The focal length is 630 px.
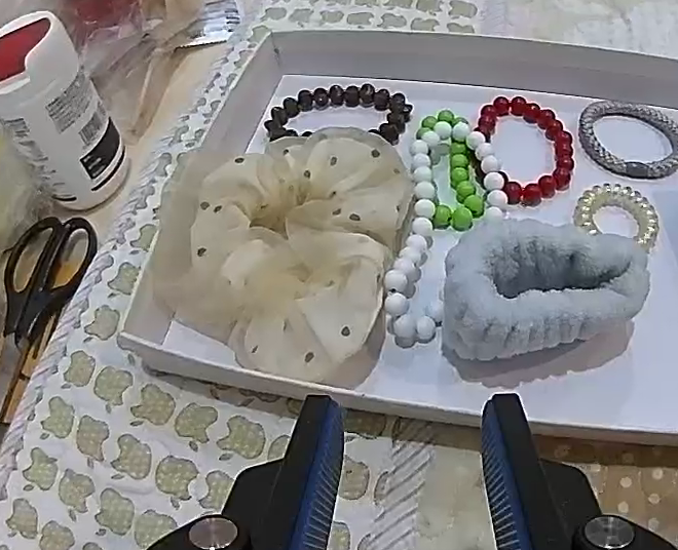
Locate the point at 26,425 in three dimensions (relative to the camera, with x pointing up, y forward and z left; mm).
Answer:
(-72, 271, 151)

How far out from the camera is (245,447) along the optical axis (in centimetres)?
25.5

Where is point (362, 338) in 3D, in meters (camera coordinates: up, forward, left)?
(-0.024, 0.240, -0.009)

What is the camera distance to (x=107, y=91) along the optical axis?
15.09 inches

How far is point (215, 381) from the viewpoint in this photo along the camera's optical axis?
26.3cm

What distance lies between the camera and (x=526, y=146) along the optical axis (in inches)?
12.48

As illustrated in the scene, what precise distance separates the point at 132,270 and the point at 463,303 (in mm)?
174

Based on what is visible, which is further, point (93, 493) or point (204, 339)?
point (204, 339)

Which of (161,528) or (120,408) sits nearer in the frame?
(161,528)

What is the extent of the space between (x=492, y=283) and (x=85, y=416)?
189mm

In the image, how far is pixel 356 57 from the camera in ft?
1.18

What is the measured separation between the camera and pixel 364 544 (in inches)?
8.87

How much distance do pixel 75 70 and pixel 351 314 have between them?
0.636 ft

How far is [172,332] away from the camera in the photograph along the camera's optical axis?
0.29 m

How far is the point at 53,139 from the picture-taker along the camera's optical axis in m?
0.30

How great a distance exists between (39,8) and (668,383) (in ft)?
1.36

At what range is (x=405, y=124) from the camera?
0.33 m

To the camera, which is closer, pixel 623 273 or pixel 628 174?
pixel 623 273

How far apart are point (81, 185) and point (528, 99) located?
0.844 feet

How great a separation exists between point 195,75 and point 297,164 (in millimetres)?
164

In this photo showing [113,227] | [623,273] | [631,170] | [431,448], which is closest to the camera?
[623,273]

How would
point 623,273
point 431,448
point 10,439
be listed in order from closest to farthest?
1. point 623,273
2. point 431,448
3. point 10,439

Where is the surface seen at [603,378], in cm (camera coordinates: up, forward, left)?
(-4.4, 24.2, -10.8)
